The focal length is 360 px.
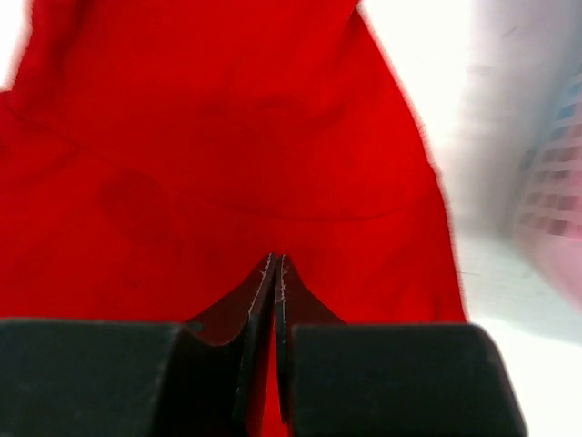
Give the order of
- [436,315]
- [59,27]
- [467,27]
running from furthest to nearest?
[436,315] > [467,27] > [59,27]

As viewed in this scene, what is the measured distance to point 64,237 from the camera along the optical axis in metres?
0.162

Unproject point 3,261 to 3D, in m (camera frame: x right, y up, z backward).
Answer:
(-0.133, -0.017, -0.162)

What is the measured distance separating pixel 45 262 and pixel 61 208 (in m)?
0.027

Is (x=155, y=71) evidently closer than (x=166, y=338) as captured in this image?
No

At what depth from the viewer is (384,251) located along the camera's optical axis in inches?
7.26

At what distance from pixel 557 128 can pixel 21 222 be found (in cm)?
25.8

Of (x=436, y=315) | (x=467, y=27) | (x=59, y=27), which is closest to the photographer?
(x=59, y=27)

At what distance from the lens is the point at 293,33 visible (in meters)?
0.158

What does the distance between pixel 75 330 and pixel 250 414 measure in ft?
0.149

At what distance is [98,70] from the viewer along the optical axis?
15.1 cm

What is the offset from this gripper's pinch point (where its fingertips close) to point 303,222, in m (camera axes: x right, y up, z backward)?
(0.012, 0.017, -0.027)

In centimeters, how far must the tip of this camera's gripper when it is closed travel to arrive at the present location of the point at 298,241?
3.2

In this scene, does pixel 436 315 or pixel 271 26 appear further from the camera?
pixel 436 315

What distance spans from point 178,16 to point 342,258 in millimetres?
134

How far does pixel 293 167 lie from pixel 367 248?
0.187ft

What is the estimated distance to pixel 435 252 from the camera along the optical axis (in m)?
0.188

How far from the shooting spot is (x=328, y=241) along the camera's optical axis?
18.2 centimetres

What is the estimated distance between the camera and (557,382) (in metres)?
0.219

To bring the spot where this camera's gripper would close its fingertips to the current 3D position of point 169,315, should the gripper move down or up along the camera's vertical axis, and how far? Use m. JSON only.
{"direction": "down", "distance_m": 0.030}

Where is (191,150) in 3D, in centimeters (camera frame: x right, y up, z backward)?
(-4.5, 3.3, -16.1)

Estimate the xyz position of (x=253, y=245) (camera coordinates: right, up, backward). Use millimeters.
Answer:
(-19, -10, -175)

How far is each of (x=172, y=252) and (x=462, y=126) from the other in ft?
0.514

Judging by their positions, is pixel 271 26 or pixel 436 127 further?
pixel 436 127

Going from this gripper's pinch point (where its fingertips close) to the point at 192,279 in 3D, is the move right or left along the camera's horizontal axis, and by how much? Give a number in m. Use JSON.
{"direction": "left", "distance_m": 0.043}

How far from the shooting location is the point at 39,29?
14.7cm

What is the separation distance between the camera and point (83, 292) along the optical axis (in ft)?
0.554
